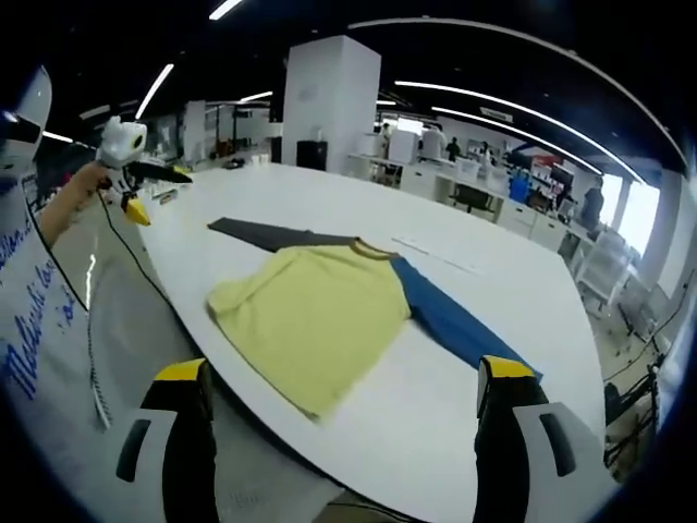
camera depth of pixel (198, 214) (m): 0.737
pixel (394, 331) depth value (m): 0.371
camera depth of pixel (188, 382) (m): 0.071
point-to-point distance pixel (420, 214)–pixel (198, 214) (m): 0.890
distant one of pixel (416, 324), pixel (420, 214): pixel (420, 214)
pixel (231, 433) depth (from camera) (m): 0.208
